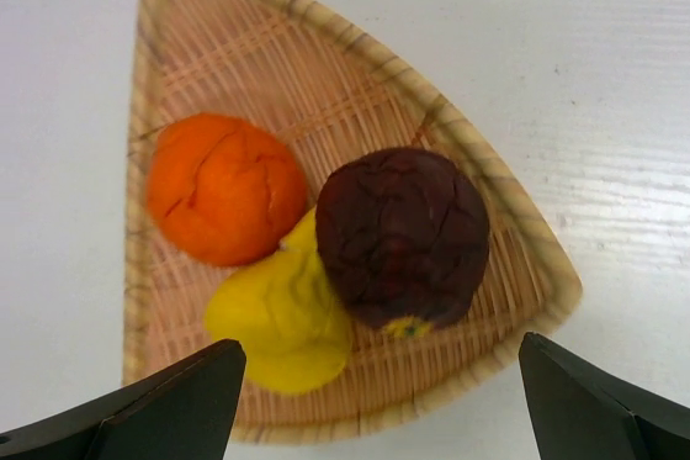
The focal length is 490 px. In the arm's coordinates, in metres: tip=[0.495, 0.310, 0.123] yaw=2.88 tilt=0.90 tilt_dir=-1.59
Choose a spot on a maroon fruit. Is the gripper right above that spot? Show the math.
Maroon fruit: at (403, 225)
Where the gripper would land: (410, 336)
Offset right in the image ≈ 0.003 m
Offset up in the image ≈ 0.039 m
Image right, in the arm's axes = (cos(yaw), sin(yaw)) = (cos(2.88), sin(2.88)) = (-0.966, 0.259)
Image up, in the arm's axes = (-sin(yaw), cos(yaw)) = (-0.259, -0.966)
Move = offset right × image right + offset up × image up = 0.003 × (-0.966, 0.259) + 0.039 × (-0.259, -0.966) = (-0.013, -0.037) m
Goal = tip + move = (0.495, 0.310) + (-0.013, -0.037) = (0.482, 0.273) m
Length of the move = √((-0.013)² + (-0.037)²) = 0.039 m
Lined up (within 0.02 m)? 0.039 ≥ 0.02, so no
